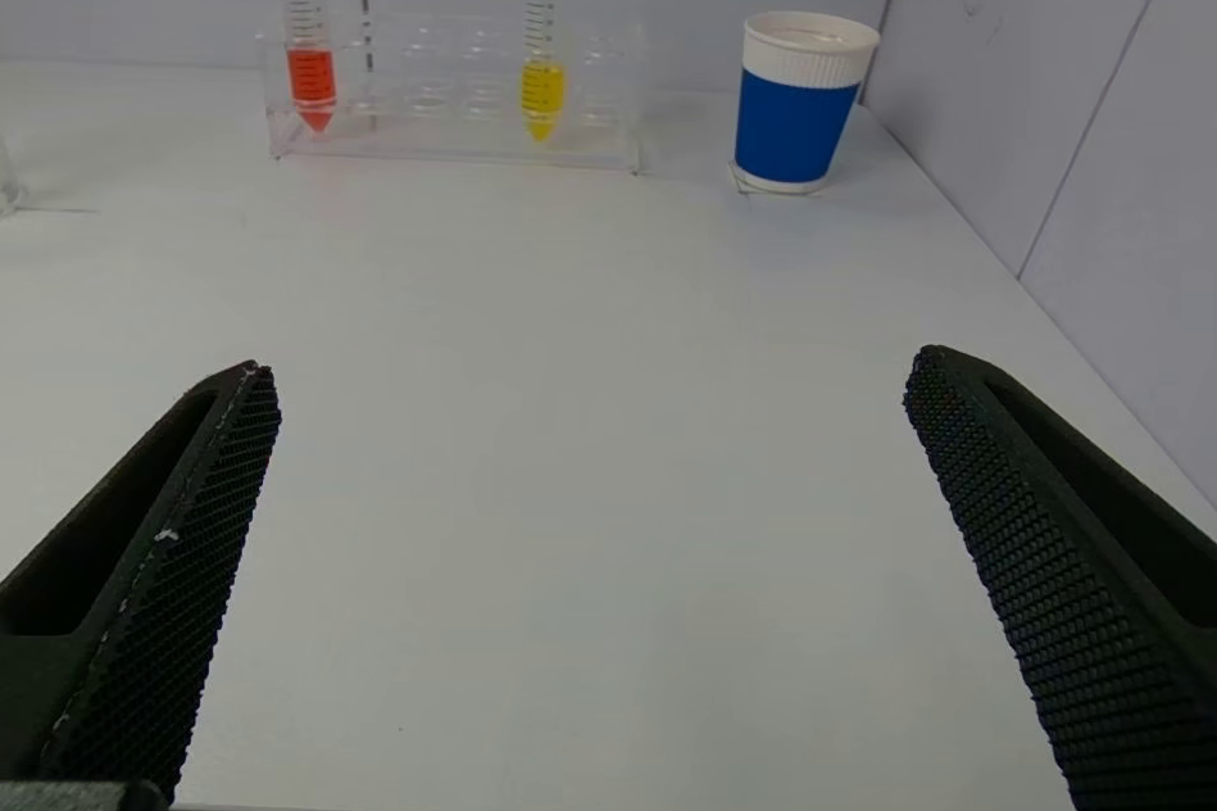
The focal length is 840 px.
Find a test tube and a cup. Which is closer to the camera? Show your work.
Test tube: pixel (308, 49), depth ~ 51.3 cm
Cup: pixel (809, 49), depth ~ 45.4 cm
Depths: 45.4 < 51.3
Closer to the camera: cup
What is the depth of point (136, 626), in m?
0.076
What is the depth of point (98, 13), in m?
0.649
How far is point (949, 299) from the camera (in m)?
0.427
